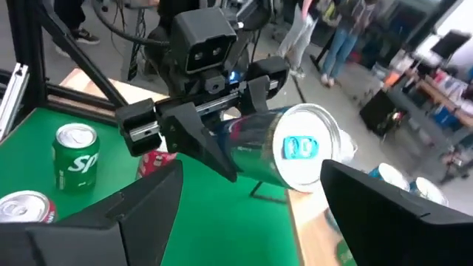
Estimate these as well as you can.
the green can at x=76, y=144 vs the silver can at x=260, y=137 closer to fingers:
silver can
lateral and vertical TCP move to the slim blue-tabbed can at x=385, y=173 (inches):
8.5 to the right, 5.1 down
fingertip approach offset of the slim blue-tabbed can at x=385, y=173 (inches):
8.5
